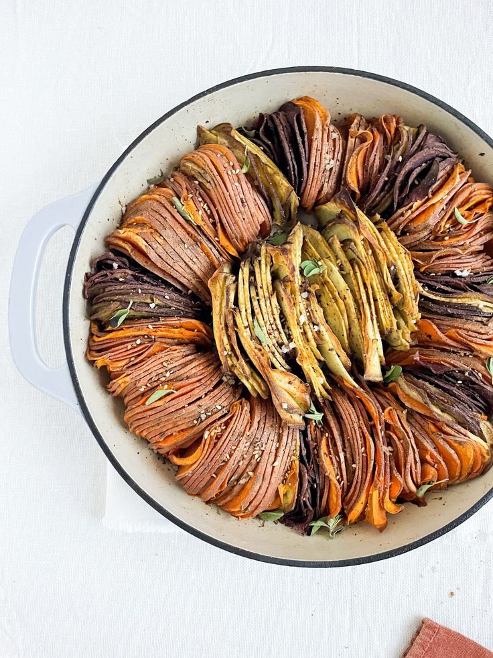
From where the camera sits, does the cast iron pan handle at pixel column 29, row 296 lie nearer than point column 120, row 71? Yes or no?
Yes.
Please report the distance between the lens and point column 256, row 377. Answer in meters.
Point column 256, row 377 sits about 0.593 meters away.
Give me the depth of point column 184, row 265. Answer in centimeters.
It's about 59.5 centimeters away.
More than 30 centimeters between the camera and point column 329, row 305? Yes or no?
Yes.
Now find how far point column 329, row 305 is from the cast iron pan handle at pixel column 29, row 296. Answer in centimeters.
Around 18.4 centimeters, point to point.
